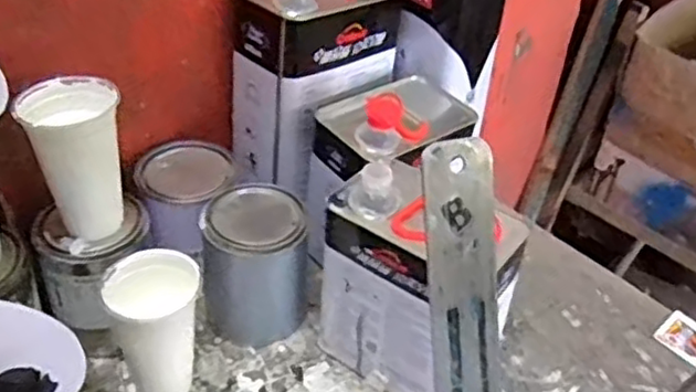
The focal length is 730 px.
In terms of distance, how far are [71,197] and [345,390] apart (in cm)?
31.8

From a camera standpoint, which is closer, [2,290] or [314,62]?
[2,290]

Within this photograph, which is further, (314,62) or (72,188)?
(314,62)

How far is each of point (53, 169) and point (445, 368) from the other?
17.38 inches

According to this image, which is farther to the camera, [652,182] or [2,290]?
[652,182]

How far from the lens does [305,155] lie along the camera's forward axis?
806mm

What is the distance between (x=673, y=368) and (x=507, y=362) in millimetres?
184

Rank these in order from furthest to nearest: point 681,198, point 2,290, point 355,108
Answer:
1. point 681,198
2. point 355,108
3. point 2,290

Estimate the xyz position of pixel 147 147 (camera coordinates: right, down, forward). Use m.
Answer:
(-0.220, -0.053, 0.800)

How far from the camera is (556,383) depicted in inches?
29.97

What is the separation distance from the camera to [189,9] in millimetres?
754

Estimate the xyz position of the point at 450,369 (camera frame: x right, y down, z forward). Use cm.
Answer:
(4.3, 7.2, 30.6)

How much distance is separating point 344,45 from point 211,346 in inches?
13.56

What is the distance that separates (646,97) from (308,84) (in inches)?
22.27

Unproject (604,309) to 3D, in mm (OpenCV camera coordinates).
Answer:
(299, 132, 850)

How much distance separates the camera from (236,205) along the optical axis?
0.727m

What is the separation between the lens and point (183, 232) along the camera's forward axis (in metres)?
0.764

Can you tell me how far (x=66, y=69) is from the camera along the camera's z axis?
68.8 centimetres

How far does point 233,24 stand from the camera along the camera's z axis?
0.797 metres

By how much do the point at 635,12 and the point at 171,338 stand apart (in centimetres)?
82.1

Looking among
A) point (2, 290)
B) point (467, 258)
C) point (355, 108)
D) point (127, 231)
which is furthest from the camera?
point (355, 108)

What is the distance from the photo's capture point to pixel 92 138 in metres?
0.631

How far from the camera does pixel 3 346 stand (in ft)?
1.989
